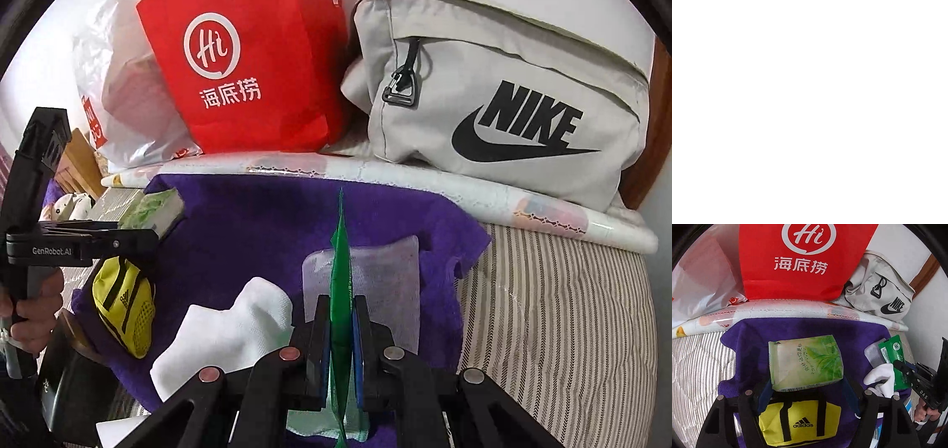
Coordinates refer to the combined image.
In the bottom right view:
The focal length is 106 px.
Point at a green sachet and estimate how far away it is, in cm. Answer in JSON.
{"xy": [894, 351], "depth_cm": 16.0}
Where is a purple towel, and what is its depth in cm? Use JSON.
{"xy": [755, 344], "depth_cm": 14.3}
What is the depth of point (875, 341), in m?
0.231
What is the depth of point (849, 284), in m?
0.241
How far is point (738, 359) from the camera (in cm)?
11.0
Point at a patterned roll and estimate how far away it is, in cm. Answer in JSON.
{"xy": [784, 308], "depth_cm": 16.6}
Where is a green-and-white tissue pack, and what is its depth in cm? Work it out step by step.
Position in the image: (806, 362)
Edges: (769, 367), (842, 359)
Apparent span = √((842 − 769)² + (367 − 359)²) = 73 px
True span ≈ 7.4 cm
Depth = focal length × true span / apparent span = 106 × 7.4 / 73 = 10.7 cm
